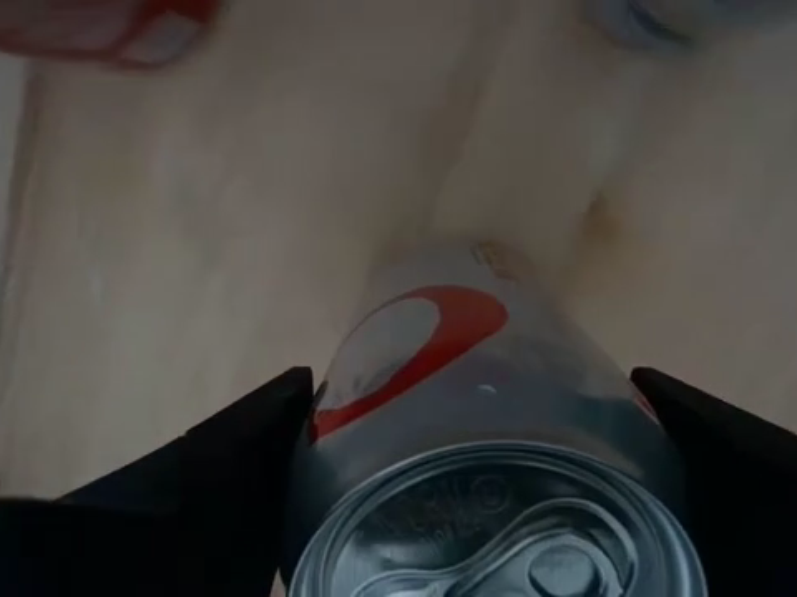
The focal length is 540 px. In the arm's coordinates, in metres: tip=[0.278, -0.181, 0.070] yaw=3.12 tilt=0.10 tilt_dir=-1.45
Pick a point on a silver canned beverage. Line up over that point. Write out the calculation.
Silver canned beverage: at (488, 470)
Spot straight below the gripper: (470, 397)
Gap right in the picture ≈ -0.001 m
Gap up in the picture ≈ 0.008 m, ignoring height (the point only appears below the landing spot because of the viewpoint)
Picture right, in the arm's axes = (cos(yaw), sin(yaw)) = (cos(3.12), sin(3.12)) = (-1.000, 0.022)
Picture up, in the arm's axes = (-sin(yaw), cos(yaw)) = (-0.022, -1.000)
Move = gap right * picture right + gap up * picture up = -0.001 * (-1.000, 0.022) + 0.008 * (-0.022, -1.000) = (0.001, -0.008) m
Goal = tip + move = (0.278, -0.181) + (0.001, -0.008) = (0.279, -0.189) m
Length of the move = sqrt(0.001^2 + (-0.008)^2) = 0.008 m
Lined up before moving (within 0.02 m)? 0.008 < 0.02, so yes
